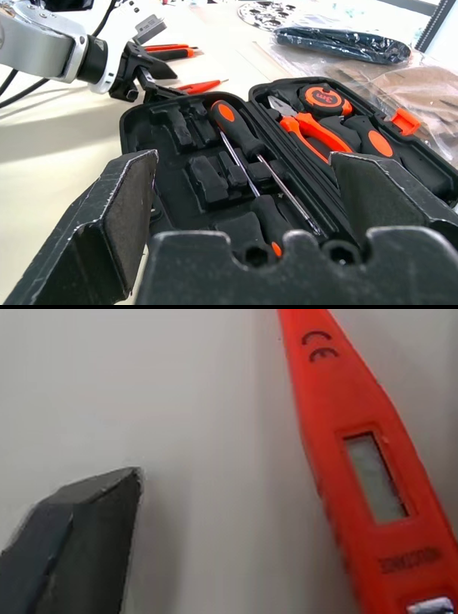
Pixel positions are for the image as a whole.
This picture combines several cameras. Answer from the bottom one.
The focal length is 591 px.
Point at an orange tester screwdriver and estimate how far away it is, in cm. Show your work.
Location: (384, 531)
Opposite edges: (328, 524), (428, 477)
Size in pixels = sqrt((428 - 328)**2 + (524 - 477)**2) = 110 px
Real size ~ 1.7 cm
Distance from the camera = focal length * real size / size in pixels = 591 * 1.7 / 110 = 9.1 cm
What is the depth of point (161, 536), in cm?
10.1
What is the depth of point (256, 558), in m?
0.097
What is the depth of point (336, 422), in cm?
9.8
